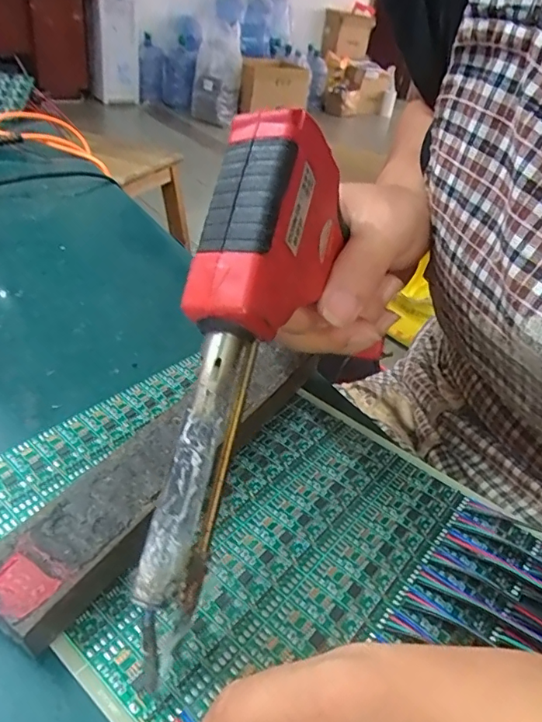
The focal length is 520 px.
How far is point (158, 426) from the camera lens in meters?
0.220

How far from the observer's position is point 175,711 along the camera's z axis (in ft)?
0.507

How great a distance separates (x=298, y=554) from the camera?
0.202m

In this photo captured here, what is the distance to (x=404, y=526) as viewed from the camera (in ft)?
0.718

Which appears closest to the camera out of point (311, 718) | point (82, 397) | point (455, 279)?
point (311, 718)

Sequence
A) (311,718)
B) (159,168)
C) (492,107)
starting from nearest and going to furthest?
(311,718)
(492,107)
(159,168)

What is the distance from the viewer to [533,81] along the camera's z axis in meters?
0.187

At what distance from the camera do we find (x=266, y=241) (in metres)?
0.165

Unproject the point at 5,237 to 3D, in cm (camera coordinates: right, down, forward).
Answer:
(-19.8, -9.2, 38.5)

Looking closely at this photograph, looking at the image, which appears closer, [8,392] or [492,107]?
[492,107]

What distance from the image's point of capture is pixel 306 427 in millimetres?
262

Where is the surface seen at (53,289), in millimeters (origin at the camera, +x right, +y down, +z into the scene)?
(-142, -47, 339)

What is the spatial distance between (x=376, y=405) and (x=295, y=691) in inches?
10.21

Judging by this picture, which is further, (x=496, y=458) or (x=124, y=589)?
(x=496, y=458)

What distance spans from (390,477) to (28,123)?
0.650 m

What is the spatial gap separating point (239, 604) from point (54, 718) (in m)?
0.064

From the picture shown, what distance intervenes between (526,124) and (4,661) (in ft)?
0.832

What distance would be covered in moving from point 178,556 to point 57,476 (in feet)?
0.300

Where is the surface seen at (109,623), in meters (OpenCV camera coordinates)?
(-0.054, 0.088, 0.173)

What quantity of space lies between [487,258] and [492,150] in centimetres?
4.3

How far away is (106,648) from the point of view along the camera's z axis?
167 millimetres

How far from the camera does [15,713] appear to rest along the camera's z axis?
15.1cm

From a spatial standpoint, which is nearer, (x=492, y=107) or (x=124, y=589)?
(x=124, y=589)
